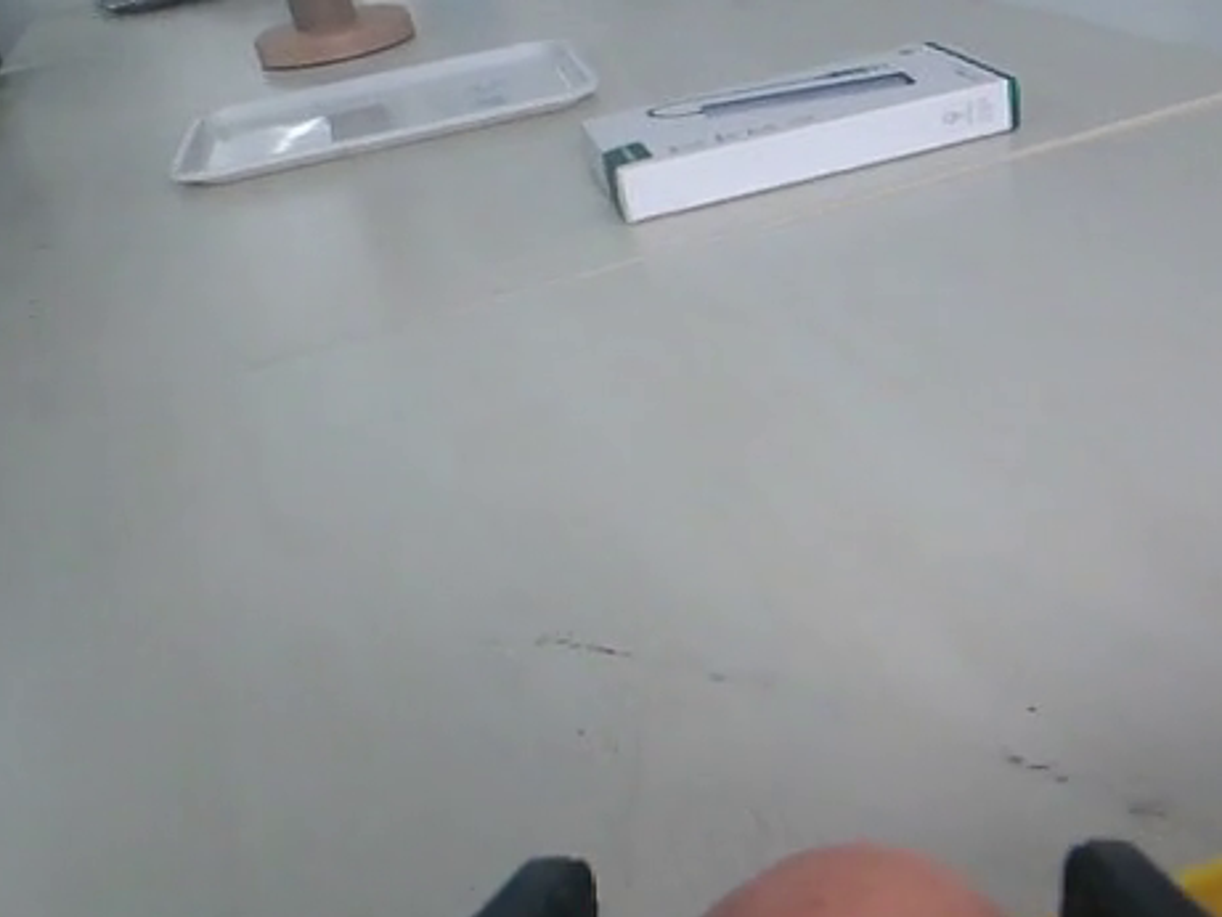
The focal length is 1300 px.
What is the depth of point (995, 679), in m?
0.299
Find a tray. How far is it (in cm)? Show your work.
Position in the image: (385, 107)
Edges: (179, 155), (588, 64)
Span in pixels = √((588 − 179)² + (155 − 64)²) = 419 px
True span ≈ 25.6 cm
Depth = focal length × true span ÷ span in pixels = 1300 × 25.6 ÷ 419 = 79.4 cm
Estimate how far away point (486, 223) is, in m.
0.630
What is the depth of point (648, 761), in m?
0.292
